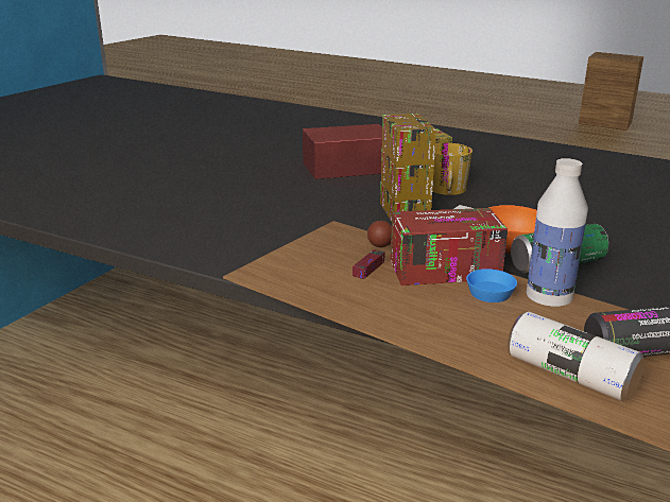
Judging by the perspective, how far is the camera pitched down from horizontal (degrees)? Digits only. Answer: 25
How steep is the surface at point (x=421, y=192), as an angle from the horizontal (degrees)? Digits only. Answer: 90
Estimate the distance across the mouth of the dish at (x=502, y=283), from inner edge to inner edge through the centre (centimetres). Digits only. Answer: 6.2
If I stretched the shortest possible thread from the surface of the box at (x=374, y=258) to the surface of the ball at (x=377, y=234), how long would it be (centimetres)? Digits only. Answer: 2.7
